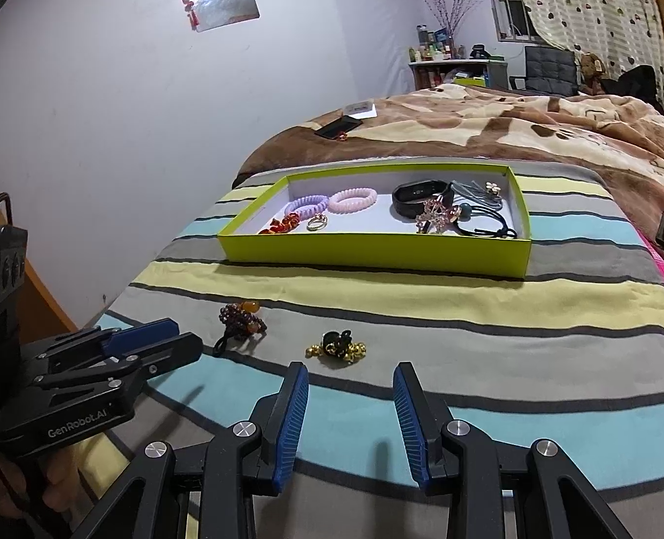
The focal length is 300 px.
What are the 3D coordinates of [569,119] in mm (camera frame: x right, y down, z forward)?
(819, -562, 716)

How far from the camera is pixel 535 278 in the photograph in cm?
18.0

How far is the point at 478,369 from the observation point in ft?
0.475

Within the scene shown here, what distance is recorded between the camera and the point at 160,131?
47.79 inches

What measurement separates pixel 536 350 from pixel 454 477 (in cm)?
12.0

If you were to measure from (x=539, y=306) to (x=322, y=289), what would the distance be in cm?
15.8

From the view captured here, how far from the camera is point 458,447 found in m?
0.064

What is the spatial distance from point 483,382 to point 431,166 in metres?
0.252

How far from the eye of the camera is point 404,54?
2.036 meters

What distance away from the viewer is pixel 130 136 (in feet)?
3.671

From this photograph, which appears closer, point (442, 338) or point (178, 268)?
point (442, 338)

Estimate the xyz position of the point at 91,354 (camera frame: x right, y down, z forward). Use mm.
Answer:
(-172, 55, 157)

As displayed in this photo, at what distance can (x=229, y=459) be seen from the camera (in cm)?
6.2

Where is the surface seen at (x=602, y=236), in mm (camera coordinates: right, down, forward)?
(243, -37, 191)

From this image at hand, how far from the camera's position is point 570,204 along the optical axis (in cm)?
24.2

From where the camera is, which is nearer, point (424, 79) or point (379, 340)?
point (379, 340)

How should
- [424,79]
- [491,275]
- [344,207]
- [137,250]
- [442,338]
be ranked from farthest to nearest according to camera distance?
[424,79], [137,250], [344,207], [491,275], [442,338]

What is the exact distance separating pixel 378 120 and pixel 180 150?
1015 mm

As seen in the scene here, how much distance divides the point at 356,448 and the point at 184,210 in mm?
1598

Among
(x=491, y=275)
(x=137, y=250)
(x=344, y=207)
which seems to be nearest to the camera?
(x=491, y=275)

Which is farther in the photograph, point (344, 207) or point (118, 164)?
point (118, 164)

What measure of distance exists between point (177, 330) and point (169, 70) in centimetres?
156.4

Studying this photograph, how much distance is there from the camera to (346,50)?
171.0cm
